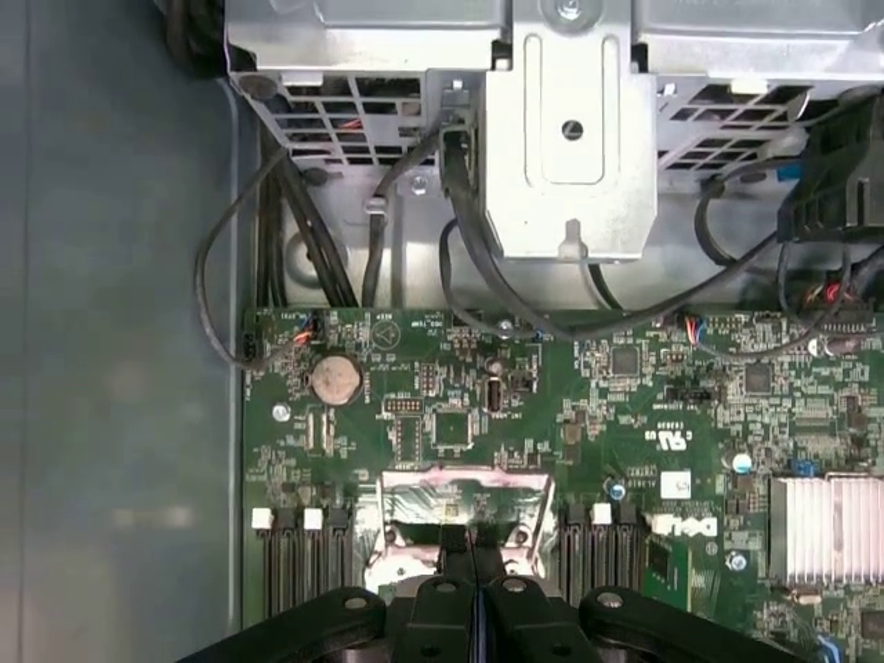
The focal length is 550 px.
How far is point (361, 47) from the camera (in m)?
0.15
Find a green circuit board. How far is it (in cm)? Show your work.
Position in the image: (640, 421)
Endpoints: (244, 458), (776, 492)
Span in the image = √((776 - 244)² + (492 - 458)²) = 533 px
Real span ≈ 22.9 cm
Depth = focal length × real span / span in the image = 550 × 22.9 / 533 = 23.6 cm
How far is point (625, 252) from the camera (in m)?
0.15
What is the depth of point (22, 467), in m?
0.11
